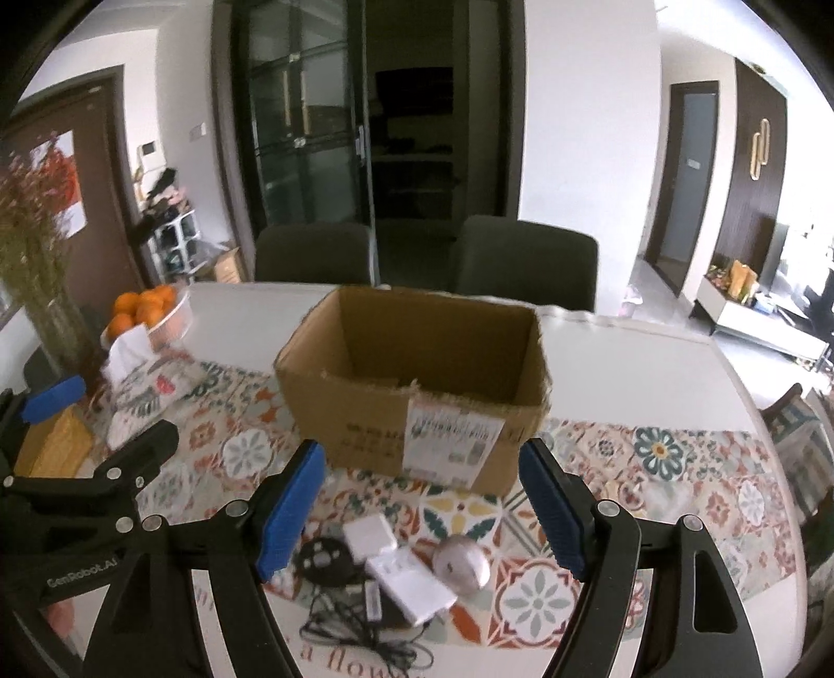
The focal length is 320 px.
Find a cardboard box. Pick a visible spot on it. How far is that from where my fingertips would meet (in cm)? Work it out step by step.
Where the fingertips would meet: at (424, 448), depth ≈ 12.9 cm
Cardboard box: at (369, 359), depth ≈ 42.6 cm
Forward = object depth - fingertip depth = 42.6 - 12.9 = 29.7 cm
Right of the fingertips ≈ -7.1 cm
Down from the fingertips ≈ -3.7 cm
Total distance = √(forward² + right² + down²) = √(29.7² + (-7.1)² + (-3.7)²) = 30.8 cm
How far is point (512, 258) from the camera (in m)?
0.746
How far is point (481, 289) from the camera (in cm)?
78.8
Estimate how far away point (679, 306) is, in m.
2.106
